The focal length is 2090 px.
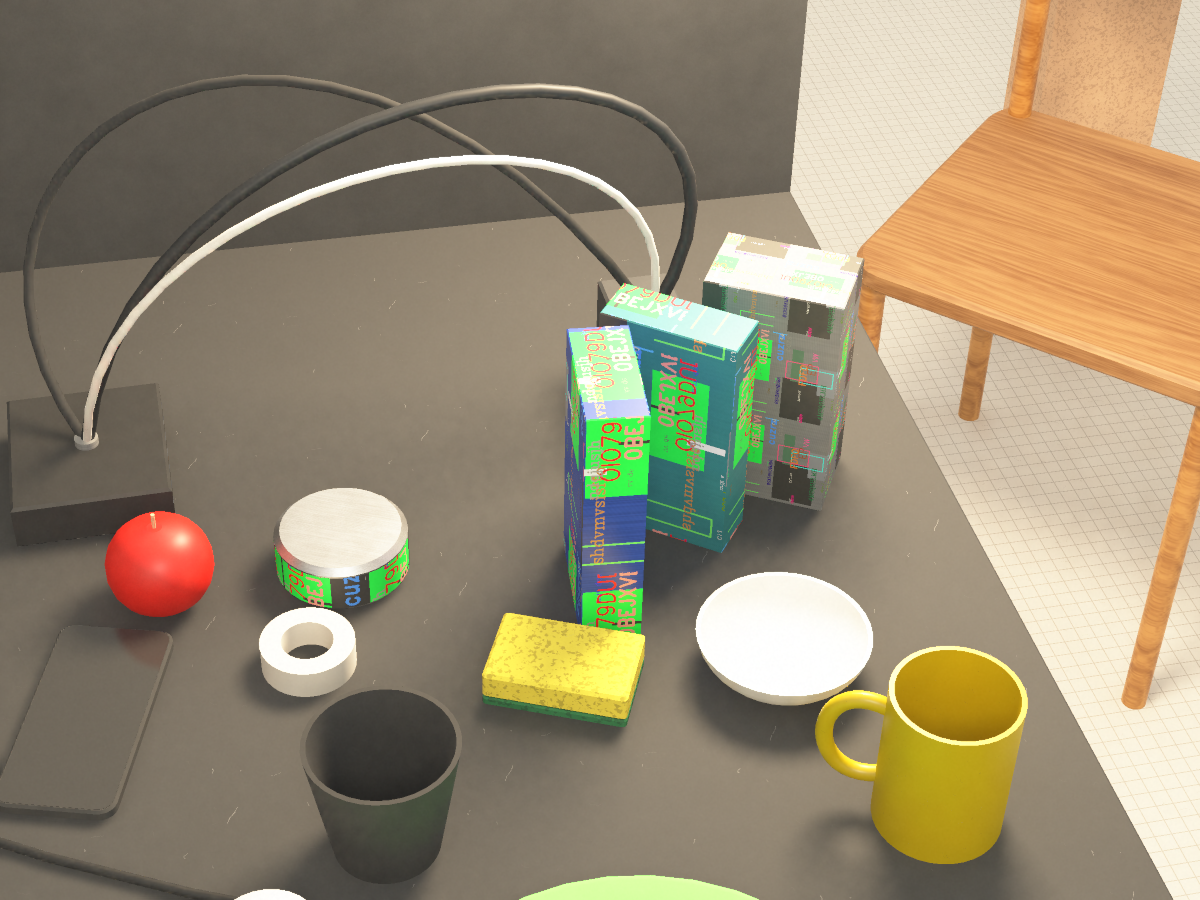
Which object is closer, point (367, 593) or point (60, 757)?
point (60, 757)

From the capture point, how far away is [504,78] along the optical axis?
5.321 feet

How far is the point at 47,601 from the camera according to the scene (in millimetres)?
1316

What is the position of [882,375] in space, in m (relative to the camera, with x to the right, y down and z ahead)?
(0.205, -0.054, 1.518)

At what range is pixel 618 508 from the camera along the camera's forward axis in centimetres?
123.5

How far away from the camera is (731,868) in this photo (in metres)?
1.162

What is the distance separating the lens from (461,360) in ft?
4.992

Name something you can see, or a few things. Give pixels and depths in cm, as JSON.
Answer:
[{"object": "phone", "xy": [85, 723], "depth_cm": 122.5}, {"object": "cup", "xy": [383, 765], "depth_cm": 117.9}]

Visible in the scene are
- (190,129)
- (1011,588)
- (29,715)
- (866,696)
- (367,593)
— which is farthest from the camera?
(1011,588)

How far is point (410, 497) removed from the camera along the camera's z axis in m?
1.402

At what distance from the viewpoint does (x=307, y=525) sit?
1325mm

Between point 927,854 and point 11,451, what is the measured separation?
25.55 inches

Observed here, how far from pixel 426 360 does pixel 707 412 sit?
11.69 inches

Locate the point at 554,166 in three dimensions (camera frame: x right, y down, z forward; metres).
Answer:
(-0.029, -0.179, 1.320)

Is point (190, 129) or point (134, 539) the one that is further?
point (190, 129)

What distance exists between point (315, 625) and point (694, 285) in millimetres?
467

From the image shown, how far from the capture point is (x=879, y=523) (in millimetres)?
1391

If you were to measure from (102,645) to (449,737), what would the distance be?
26.2cm
